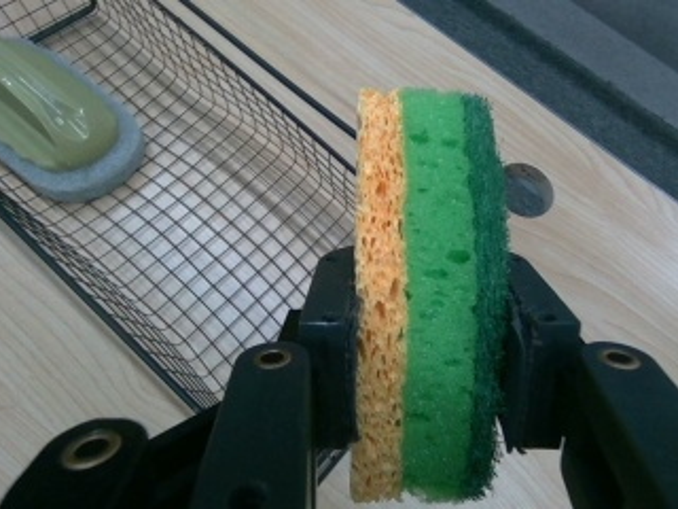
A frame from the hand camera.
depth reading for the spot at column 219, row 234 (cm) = 32
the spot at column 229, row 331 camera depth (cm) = 30
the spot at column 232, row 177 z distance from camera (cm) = 34
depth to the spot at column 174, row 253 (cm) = 32
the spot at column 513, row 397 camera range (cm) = 8
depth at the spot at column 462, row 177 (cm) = 8
